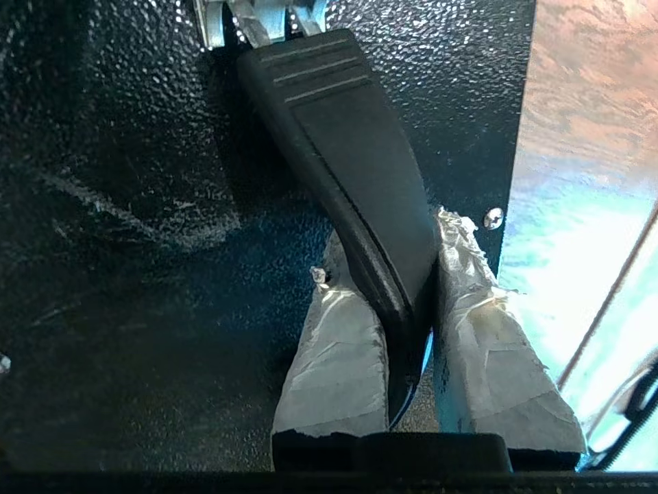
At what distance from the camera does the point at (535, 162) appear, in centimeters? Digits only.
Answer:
49.5
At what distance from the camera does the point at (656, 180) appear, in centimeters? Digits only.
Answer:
61.9
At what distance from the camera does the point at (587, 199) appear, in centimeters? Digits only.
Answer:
57.6
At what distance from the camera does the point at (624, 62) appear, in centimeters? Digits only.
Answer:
48.8
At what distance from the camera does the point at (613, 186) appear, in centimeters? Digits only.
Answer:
58.5
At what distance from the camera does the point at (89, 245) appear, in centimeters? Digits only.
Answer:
31.2
